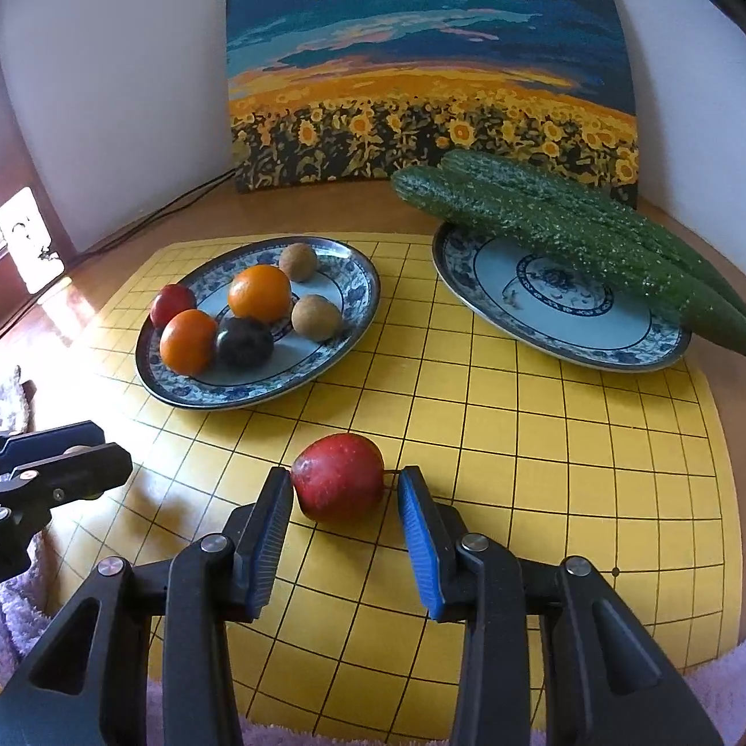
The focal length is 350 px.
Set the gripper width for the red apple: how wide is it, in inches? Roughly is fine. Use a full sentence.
A grasp on the red apple requires a jaw opening of about 1 inch.

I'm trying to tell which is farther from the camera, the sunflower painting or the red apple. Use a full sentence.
Checking the sunflower painting against the red apple, the farther from the camera turns out to be the sunflower painting.

